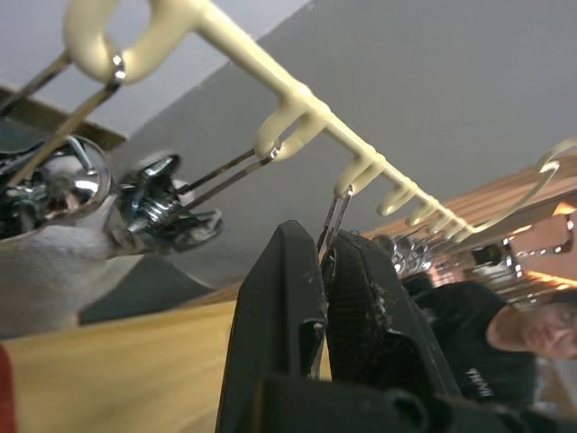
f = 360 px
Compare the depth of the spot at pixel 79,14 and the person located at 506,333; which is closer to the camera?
The spot at pixel 79,14.
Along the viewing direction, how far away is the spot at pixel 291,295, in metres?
Depth: 0.064 metres.
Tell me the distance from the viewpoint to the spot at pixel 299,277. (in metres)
It's roughly 0.068 metres from the lens.
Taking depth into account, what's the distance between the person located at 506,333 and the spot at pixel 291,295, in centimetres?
approx 101.7 centimetres
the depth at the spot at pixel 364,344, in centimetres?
It's 6.5 centimetres away.
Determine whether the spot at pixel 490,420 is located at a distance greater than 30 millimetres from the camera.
yes
